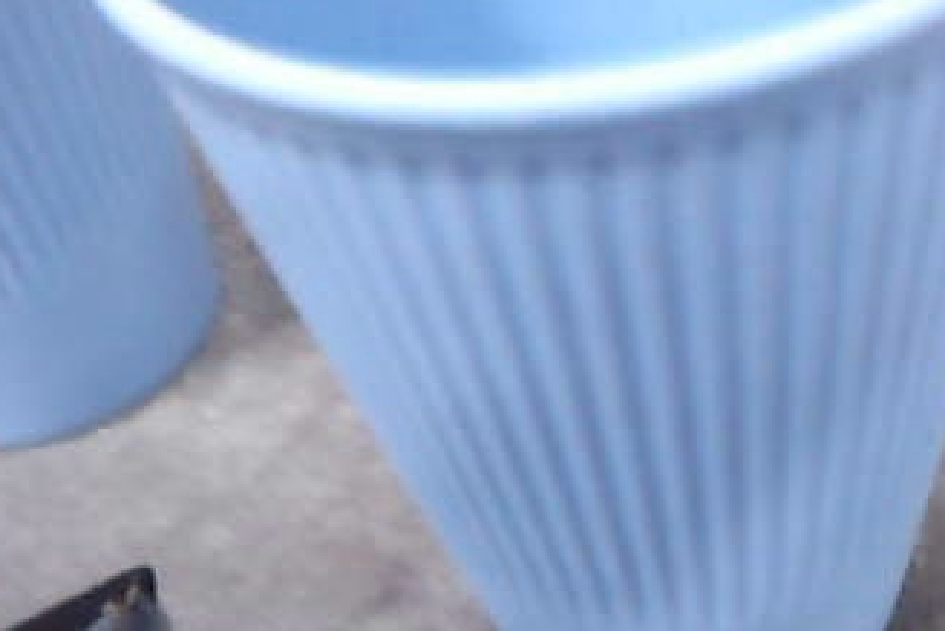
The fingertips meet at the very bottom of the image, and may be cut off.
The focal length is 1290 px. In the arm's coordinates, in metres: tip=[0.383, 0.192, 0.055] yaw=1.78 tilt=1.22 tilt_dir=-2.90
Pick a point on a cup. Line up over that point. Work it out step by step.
Cup: at (594, 15)
Spot straight below the gripper: (626, 606)
Error right in the image ≈ -0.002 m
Error up in the image ≈ 0.059 m
Image right, in the arm's axes = (cos(yaw), sin(yaw)) = (cos(1.78), sin(1.78)) = (-0.208, 0.978)
Image up, in the arm's axes = (-sin(yaw), cos(yaw)) = (-0.978, -0.208)
Move = error right · image right + error up · image up = -0.002 · (-0.208, 0.978) + 0.059 · (-0.978, -0.208) = (-0.057, -0.014) m
Target = tip + move = (0.383, 0.192) + (-0.057, -0.014) = (0.326, 0.178) m
Length of the move = √((-0.057)² + (-0.014)²) = 0.059 m
Lined up already (within 0.02 m)? 0.059 ≥ 0.02, so no
